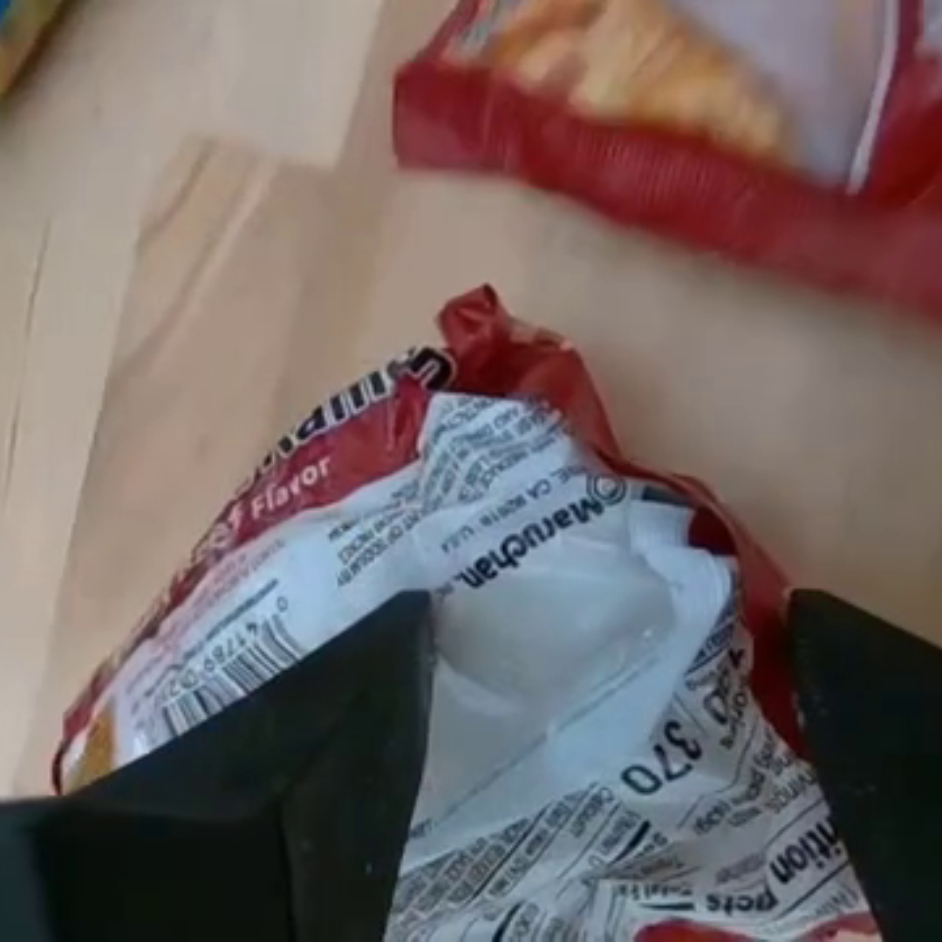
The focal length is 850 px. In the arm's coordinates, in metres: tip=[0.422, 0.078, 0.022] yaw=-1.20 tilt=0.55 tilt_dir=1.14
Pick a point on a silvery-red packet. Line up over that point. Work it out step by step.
Silvery-red packet: at (493, 652)
Where the gripper would land: (622, 619)
Error right in the picture ≈ -0.013 m
Error up in the picture ≈ -0.003 m
Picture right, in the arm's axes = (cos(yaw), sin(yaw)) = (cos(-1.20), sin(-1.20)) = (0.362, -0.932)
Picture up, in the arm's axes = (-sin(yaw), cos(yaw)) = (0.932, 0.362)
Move = error right × picture right + error up × picture up = -0.013 × (0.362, -0.932) + (-0.003) × (0.932, 0.362) = (-0.008, 0.011) m
Target = tip + move = (0.422, 0.078) + (-0.008, 0.011) = (0.414, 0.089) m
Length of the move = √((-0.008)² + 0.011²) = 0.014 m
Already lined up (within 0.02 m)? 0.014 < 0.02, so yes
